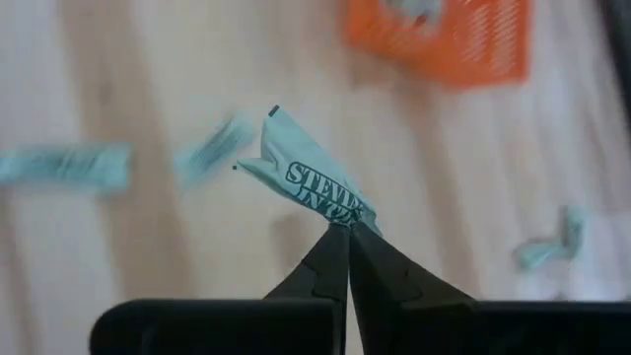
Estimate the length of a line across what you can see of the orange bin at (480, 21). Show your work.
Physical size ≈ 14.1 cm
Edges: (351, 43), (527, 43)
Size in pixels = 527 − 351 = 176 px
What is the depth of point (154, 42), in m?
0.20
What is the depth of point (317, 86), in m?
0.24
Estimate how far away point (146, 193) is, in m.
0.18
